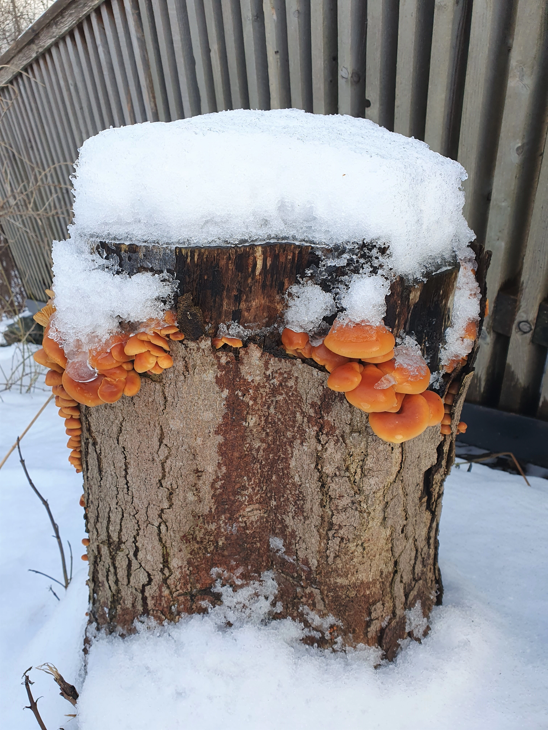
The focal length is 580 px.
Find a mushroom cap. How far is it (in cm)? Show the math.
Position in the image: (359, 339)
Endpoints: (326, 337), (395, 342)
Size in pixels = sqrt((395 - 326)**2 + (342 - 337)**2) = 69 px
Real size ~ 5.1 cm
Distance from the camera = focal length * real size / size in pixels = 580 * 5.1 / 69 = 42.9 cm
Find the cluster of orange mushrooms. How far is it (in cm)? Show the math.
Position in the image: (378, 378)
Endpoints: (286, 328), (462, 432)
Size in pixels = sqrt((462 - 286)**2 + (432 - 328)**2) = 204 px
Real size ~ 15.6 cm
Distance from the camera = focal length * real size / size in pixels = 580 * 15.6 / 204 = 44.4 cm
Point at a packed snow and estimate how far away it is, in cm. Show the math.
Position in the image: (271, 185)
Endpoints: (75, 176), (461, 196)
Size in pixels = sqrt((461 - 75)**2 + (196 - 176)**2) = 387 px
Real size ~ 29.9 cm
Distance from the camera = focal length * real size / size in pixels = 580 * 29.9 / 387 = 44.8 cm
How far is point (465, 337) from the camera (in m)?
0.510
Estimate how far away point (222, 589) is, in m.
0.581
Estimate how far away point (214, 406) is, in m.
0.512
